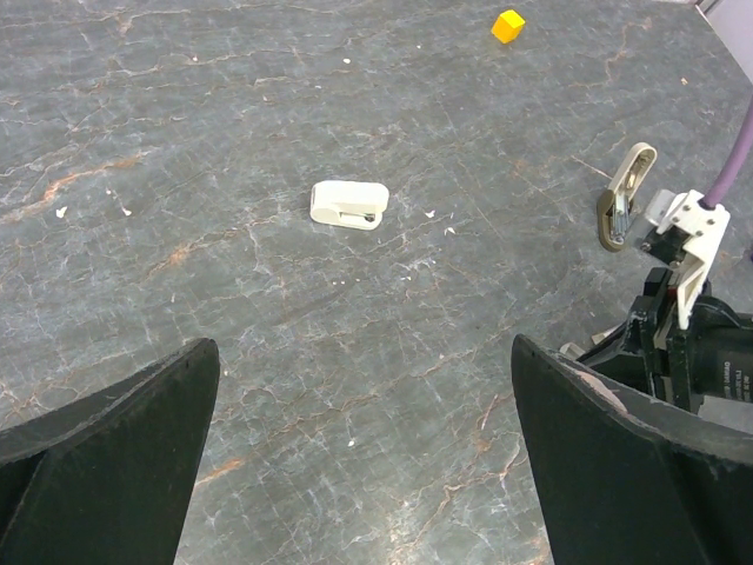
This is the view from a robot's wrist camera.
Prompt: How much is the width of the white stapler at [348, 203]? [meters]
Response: Approximately 0.041 m.

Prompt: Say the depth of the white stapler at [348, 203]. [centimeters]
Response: It's about 43.4 cm away.

